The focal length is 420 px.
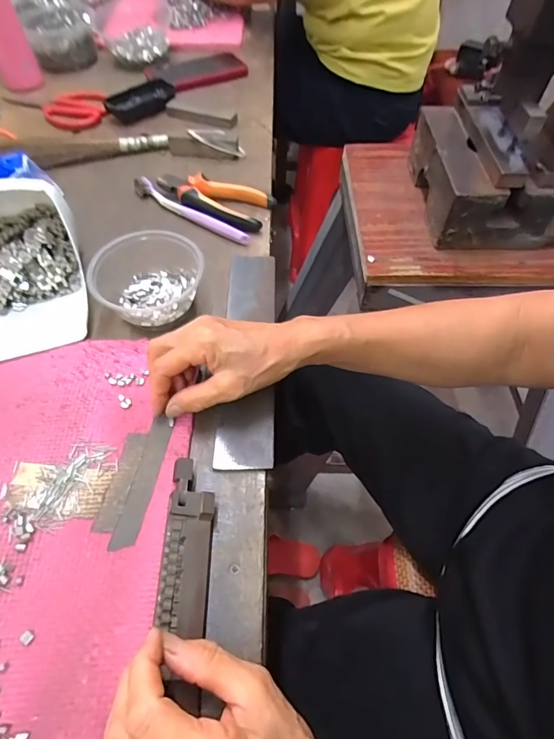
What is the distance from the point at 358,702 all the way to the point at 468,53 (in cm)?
171.8

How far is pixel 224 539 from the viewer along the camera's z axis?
0.316m

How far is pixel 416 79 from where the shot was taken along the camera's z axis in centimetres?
95.6

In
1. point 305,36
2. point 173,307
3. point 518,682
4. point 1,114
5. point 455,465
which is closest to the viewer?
point 518,682

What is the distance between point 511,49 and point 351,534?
896mm

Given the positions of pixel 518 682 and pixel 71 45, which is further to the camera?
pixel 71 45

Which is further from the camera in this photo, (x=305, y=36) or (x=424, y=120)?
(x=305, y=36)

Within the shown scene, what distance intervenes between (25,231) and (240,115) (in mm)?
389

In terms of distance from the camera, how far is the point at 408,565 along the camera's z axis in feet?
1.760

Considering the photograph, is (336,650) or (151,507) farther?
(336,650)

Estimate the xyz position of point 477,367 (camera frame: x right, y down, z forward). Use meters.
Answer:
(0.174, -0.002, 0.363)

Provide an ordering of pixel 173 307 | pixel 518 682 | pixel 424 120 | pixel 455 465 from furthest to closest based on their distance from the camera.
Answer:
pixel 424 120 > pixel 455 465 > pixel 173 307 > pixel 518 682

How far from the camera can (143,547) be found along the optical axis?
0.303 m

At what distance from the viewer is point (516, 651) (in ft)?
0.969

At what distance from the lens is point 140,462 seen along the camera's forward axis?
33.6cm

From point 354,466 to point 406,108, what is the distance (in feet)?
3.005

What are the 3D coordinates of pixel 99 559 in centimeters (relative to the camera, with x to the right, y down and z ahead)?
(-12.6, 13.6, 29.8)

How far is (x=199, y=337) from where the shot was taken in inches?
12.36

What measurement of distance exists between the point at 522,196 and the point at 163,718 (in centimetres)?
57.3

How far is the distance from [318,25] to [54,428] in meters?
1.033

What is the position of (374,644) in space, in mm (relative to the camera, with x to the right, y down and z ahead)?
(107, 301, 457)

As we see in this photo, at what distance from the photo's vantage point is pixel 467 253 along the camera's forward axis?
533mm

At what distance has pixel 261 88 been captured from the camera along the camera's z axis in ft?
2.314
